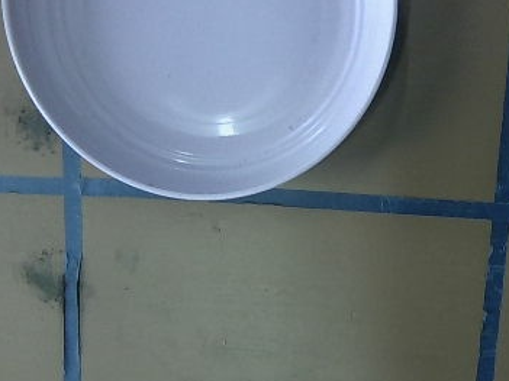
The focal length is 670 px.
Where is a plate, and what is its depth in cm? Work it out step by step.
Pixel: (200, 26)
Endpoints: (9, 40), (392, 40)
Size in the image = 392 - 9 = 383 px
Actual size: about 19.5 cm
Depth = focal length * actual size / size in the image = 670 * 19.5 / 383 = 34.1 cm
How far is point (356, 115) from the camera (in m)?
0.342
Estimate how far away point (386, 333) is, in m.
0.385
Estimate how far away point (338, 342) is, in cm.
38.7
